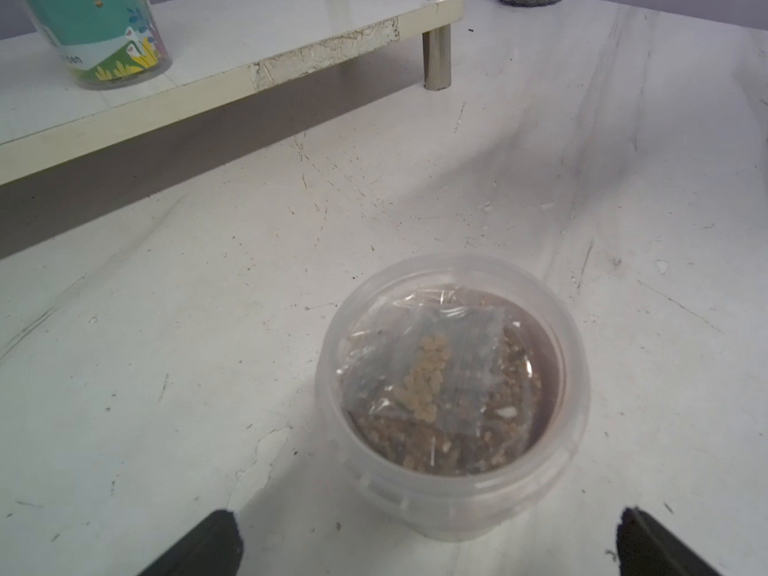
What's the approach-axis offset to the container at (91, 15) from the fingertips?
About 0.177 metres along the axis.
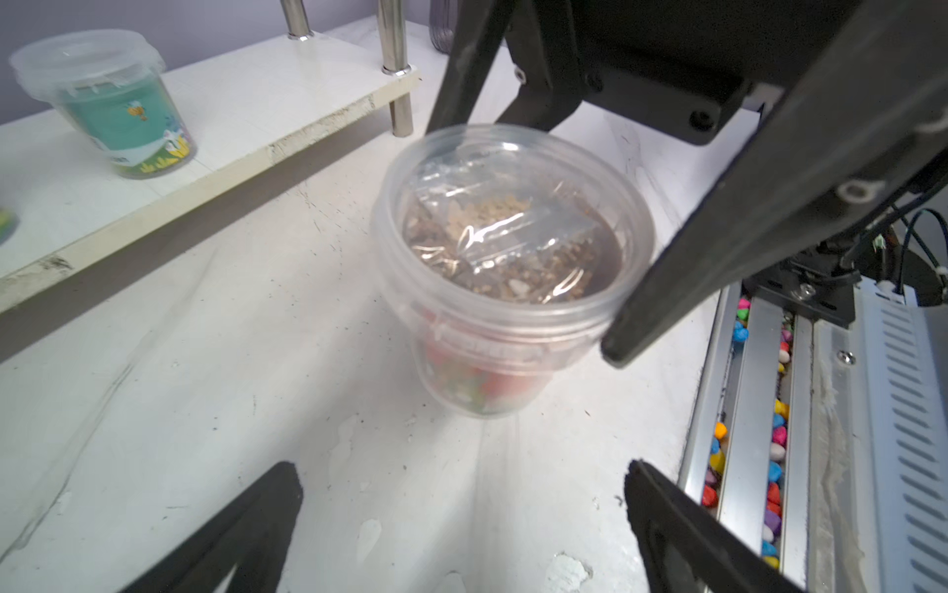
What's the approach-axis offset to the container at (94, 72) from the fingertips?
About 0.159 metres along the axis.
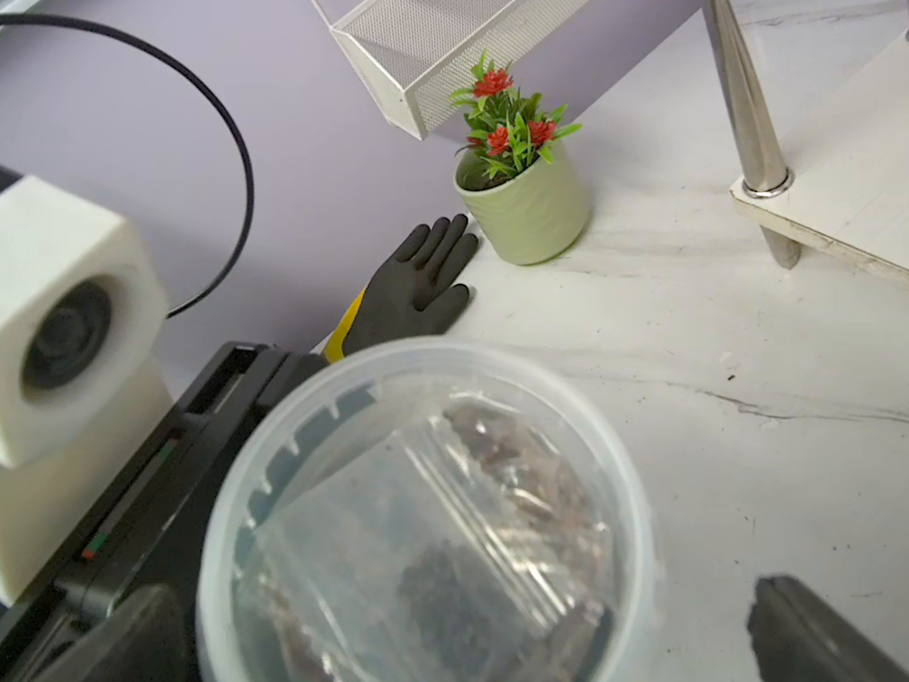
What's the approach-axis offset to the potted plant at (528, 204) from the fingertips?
About 0.421 metres along the axis.
